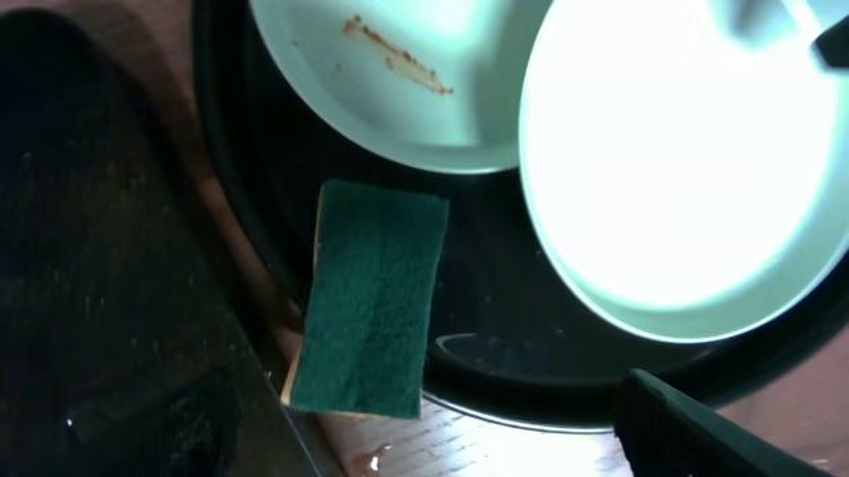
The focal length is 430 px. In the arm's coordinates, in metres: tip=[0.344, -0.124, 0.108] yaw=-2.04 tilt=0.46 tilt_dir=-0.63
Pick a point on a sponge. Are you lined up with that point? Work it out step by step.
Sponge: pixel (358, 366)
Spot straight below the gripper: (410, 326)
Gap right in the image ~ -0.019 m
Gap up in the image ~ -0.014 m
Image right, in the arm's axes = (cos(yaw), sin(yaw)) = (cos(-2.04), sin(-2.04)) = (-0.452, -0.892)
Image up, in the arm's axes = (-sin(yaw), cos(yaw)) = (0.892, -0.452)
Move = gap right * image right + gap up * image up = -0.019 * (-0.452, -0.892) + (-0.014) * (0.892, -0.452) = (-0.004, 0.023) m
Target = tip + move = (0.344, -0.124) + (-0.004, 0.023) = (0.340, -0.101) m
Distance to move = sqrt((-0.004)**2 + 0.023**2) = 0.023 m
Lined up (within 0.02 m)? 0.023 >= 0.02, so no
